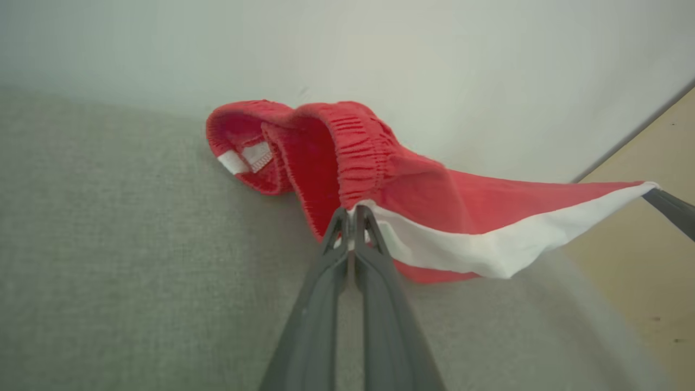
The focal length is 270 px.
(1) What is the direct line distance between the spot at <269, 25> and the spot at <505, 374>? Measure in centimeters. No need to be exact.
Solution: Roughly 45cm in a straight line.
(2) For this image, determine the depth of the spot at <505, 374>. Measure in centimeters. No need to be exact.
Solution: The camera is 20cm from the spot at <505, 374>.
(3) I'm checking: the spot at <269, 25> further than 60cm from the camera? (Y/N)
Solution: N
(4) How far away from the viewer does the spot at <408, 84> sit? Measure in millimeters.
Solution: 468mm.
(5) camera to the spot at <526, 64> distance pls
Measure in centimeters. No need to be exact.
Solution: About 54cm from the camera.
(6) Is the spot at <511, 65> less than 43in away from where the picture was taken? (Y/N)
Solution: Y
